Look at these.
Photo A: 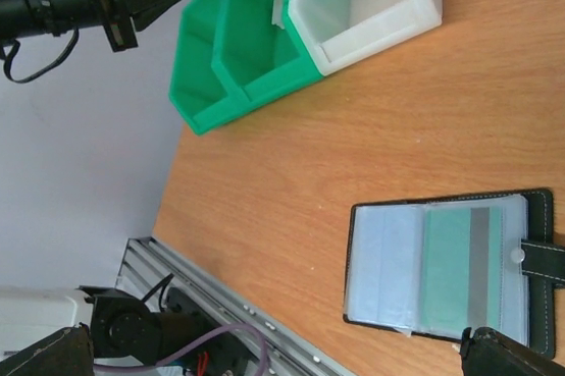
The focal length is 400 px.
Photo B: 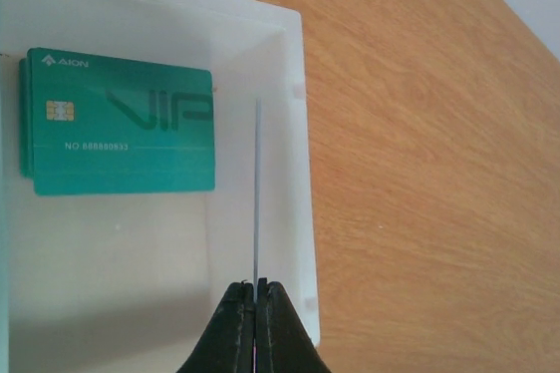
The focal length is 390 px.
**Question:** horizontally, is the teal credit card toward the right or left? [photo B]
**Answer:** Left

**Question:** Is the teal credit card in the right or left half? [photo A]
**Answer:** Right

